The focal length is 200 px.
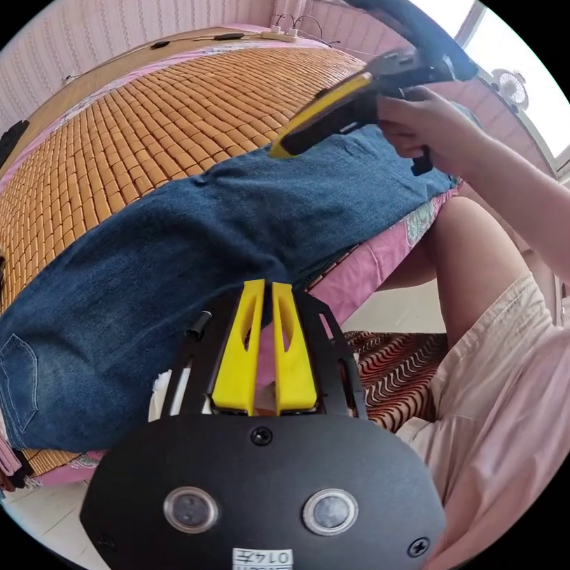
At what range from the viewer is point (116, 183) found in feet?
0.761

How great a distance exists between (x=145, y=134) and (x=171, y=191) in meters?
0.239

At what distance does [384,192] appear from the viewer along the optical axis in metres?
0.291

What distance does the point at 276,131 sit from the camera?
30.3 cm

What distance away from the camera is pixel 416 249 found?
465 millimetres

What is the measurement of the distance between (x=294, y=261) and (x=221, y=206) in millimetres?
115

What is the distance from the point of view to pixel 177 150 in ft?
0.867

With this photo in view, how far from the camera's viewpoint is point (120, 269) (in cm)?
18.2

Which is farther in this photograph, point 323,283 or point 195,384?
point 323,283

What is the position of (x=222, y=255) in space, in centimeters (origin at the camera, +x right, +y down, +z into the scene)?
(-7.1, -3.4, 21.7)

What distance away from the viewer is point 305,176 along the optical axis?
10.50 inches

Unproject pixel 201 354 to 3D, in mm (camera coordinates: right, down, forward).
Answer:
(-34, 29, 73)

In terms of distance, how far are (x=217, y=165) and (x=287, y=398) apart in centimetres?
30.5

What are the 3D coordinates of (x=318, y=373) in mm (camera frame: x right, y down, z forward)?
(13, 34, 72)

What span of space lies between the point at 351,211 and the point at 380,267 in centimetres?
9.9

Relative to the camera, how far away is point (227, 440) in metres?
0.044

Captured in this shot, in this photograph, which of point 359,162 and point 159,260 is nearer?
point 159,260

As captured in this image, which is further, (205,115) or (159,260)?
(205,115)

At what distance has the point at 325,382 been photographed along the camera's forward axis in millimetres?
68

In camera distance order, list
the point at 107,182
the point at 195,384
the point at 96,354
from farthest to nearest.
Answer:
the point at 107,182
the point at 96,354
the point at 195,384

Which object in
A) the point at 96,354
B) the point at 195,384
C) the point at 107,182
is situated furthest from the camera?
the point at 107,182

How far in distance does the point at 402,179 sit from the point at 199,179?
14.13 inches

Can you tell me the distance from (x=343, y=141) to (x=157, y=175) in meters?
0.333
